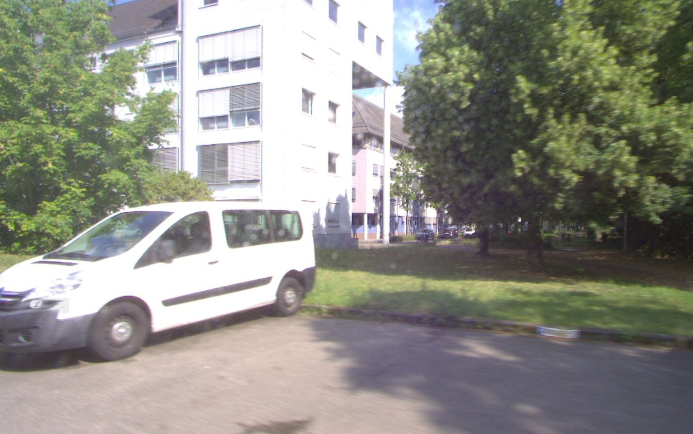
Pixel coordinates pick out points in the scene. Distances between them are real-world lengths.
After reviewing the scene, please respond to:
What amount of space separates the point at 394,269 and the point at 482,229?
13.5 feet

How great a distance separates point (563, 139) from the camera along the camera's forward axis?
9.71 m

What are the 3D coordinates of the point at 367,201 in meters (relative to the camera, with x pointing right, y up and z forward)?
(2.62, 1.76, 52.58)

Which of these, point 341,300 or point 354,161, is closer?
point 341,300

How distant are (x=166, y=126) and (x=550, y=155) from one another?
1032cm

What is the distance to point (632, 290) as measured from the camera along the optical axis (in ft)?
34.2

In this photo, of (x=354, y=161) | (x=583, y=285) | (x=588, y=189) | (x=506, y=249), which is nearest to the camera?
(x=588, y=189)

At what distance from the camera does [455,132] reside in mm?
11621

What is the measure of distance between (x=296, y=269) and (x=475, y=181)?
5913 millimetres

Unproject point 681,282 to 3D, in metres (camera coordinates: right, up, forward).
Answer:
(9.44, -1.77, 11.60)

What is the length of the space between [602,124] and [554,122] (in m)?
1.42

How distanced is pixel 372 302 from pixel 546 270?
33.5 feet

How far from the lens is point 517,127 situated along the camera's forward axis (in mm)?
10417

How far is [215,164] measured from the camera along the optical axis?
25953 mm

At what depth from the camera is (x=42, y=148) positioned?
39.7 feet

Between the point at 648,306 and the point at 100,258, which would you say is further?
the point at 648,306

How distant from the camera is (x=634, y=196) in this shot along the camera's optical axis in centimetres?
974

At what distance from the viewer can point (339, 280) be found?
11924mm

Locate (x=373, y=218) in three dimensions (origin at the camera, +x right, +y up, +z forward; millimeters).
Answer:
(3422, -180, 54598)

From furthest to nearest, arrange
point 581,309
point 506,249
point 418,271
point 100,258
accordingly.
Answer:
point 506,249
point 418,271
point 581,309
point 100,258

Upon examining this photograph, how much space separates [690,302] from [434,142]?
694cm

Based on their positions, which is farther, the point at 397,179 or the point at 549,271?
the point at 397,179

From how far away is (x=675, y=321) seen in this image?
6452mm
